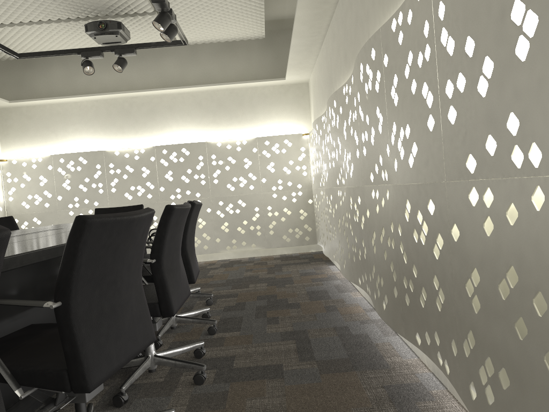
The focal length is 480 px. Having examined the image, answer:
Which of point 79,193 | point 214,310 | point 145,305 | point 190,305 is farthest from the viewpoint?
point 79,193

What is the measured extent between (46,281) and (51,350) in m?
0.79

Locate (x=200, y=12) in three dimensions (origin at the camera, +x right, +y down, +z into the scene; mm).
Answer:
(-693, -1804, 4437)

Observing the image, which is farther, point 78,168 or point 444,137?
point 78,168

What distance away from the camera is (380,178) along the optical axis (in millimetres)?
2279

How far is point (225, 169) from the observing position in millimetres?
5537

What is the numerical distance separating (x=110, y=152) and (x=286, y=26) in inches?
98.9

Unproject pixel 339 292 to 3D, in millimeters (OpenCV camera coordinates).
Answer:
(470, 625, 3456)

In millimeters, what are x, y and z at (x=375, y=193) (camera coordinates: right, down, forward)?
(509, -63, 2393)

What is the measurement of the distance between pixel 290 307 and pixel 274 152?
2.73 meters

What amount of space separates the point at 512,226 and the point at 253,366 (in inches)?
55.5

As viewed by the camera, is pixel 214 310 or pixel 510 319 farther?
pixel 214 310

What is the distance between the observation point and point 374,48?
2057 mm

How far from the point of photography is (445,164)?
54.6 inches

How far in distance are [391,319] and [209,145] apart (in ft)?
12.5

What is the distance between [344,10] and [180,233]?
1909 mm

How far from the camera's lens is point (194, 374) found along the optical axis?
209cm

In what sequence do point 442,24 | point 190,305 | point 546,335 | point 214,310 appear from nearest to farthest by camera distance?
point 546,335 → point 442,24 → point 214,310 → point 190,305

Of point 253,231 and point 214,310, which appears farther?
point 253,231

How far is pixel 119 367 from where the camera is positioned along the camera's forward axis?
1.33 metres

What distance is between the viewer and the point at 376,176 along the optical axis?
236 cm

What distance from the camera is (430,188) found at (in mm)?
1492

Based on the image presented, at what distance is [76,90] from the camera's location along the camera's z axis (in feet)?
18.5
